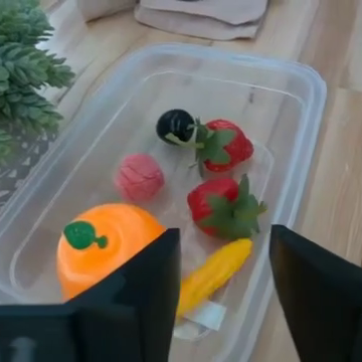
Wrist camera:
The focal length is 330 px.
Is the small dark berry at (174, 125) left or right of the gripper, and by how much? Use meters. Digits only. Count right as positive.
-0.023
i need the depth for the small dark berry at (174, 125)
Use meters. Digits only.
0.212
